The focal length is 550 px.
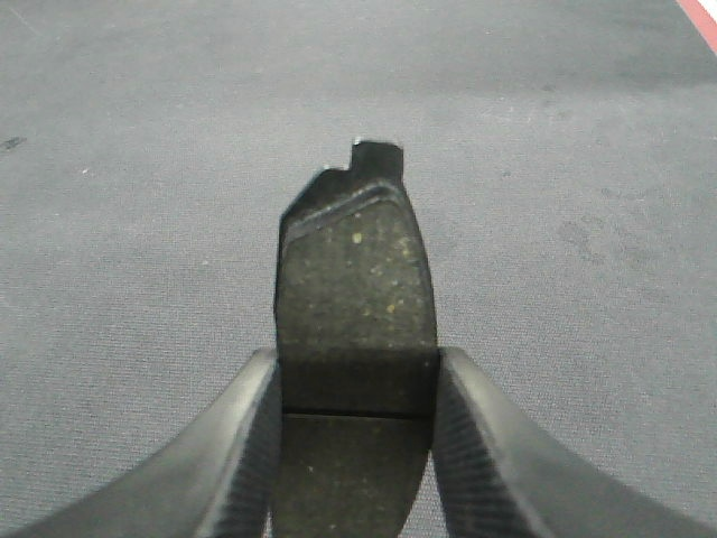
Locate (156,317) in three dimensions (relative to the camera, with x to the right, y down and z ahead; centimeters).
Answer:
(-13.7, 4.6, 37.8)

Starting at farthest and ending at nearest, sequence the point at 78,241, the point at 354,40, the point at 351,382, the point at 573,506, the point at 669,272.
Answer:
the point at 354,40
the point at 78,241
the point at 669,272
the point at 351,382
the point at 573,506

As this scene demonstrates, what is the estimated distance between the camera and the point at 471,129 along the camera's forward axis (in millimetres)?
519

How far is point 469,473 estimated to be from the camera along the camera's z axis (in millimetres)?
89

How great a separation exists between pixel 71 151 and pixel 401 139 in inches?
12.28

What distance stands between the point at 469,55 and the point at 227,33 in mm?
304

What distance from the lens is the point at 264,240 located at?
0.426 metres

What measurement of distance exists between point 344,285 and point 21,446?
11.61 inches

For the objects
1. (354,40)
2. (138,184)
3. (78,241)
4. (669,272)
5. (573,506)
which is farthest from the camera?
(354,40)

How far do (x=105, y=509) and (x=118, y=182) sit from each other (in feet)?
1.542

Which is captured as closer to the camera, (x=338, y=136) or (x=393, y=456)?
(x=393, y=456)

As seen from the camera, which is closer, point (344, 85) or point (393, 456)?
point (393, 456)

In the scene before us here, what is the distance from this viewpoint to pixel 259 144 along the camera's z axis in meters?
0.521

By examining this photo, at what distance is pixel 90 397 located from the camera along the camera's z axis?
0.338 meters

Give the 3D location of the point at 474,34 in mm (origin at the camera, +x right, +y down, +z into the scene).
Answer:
(138, -256, 660)

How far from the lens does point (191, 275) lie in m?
0.404

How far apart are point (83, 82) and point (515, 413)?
0.667 m

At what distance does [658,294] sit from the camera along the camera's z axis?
0.367 meters

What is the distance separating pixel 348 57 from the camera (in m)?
0.637

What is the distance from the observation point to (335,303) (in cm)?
11.6

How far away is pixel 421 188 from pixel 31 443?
0.321 m

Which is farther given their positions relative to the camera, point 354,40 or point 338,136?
point 354,40

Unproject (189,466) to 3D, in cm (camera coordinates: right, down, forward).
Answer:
(-2.3, 2.9, 7.5)
